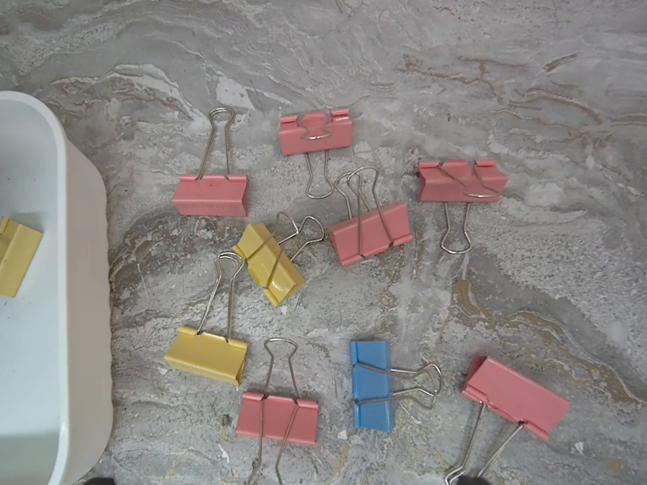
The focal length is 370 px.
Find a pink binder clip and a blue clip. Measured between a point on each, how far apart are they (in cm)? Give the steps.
Pink binder clip: at (208, 195), depth ≈ 26.1 cm
Blue clip: at (373, 415), depth ≈ 23.0 cm
Offset across the image ≈ 17.4 cm
Depth offset = 26.1 − 23.0 = 3.1 cm
Straight-line distance = √(offset across the image² + depth offset²) = √(17.4² + 3.1²) = 17.7 cm
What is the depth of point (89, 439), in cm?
21.8
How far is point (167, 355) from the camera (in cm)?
24.5
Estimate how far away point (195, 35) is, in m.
0.299
